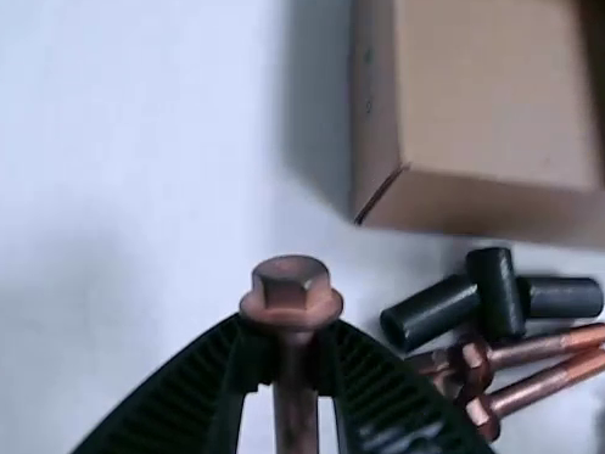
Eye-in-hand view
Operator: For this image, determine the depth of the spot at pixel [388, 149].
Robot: 0.185 meters.
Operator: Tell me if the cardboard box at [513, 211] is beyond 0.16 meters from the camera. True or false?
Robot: True.
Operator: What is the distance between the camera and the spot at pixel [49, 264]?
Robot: 0.189 meters.
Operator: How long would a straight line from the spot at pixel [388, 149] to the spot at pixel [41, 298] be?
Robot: 0.126 meters.
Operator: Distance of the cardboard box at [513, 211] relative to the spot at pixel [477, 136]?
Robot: 0.054 meters.
